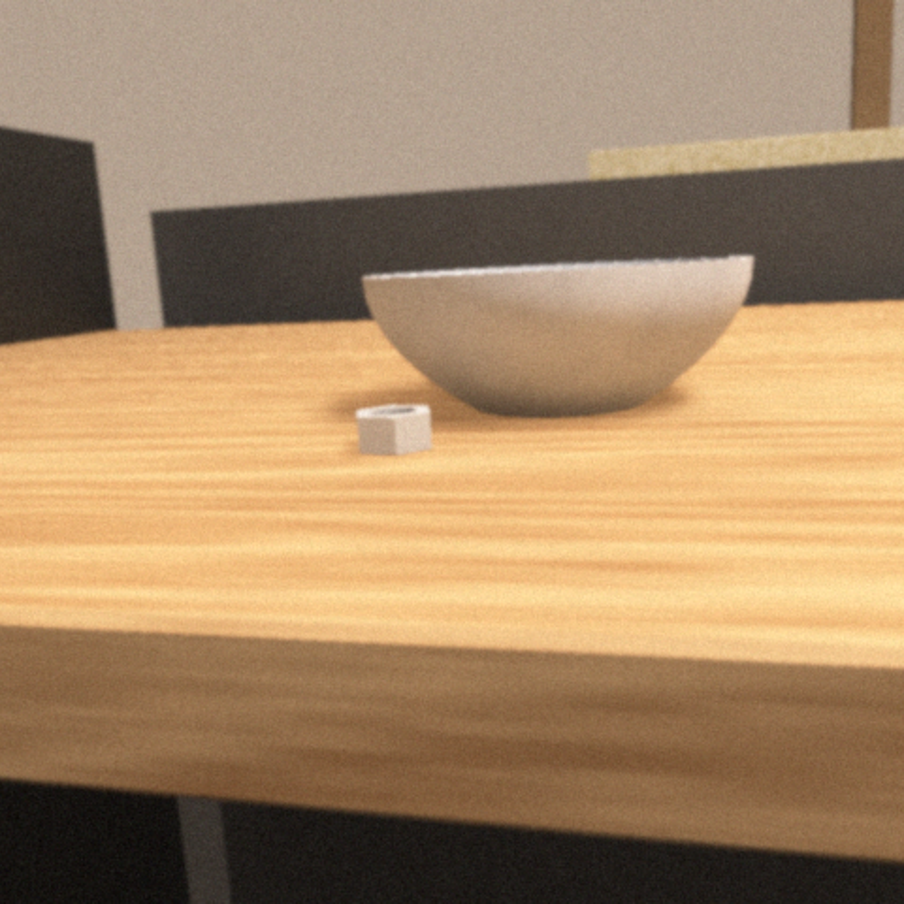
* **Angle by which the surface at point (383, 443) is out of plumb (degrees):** 0
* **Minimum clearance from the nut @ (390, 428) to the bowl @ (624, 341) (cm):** 2.0
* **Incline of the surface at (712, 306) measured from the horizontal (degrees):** 68
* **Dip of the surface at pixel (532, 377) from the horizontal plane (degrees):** 44
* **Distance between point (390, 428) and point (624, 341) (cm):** 6.9
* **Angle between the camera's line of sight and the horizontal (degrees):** 11
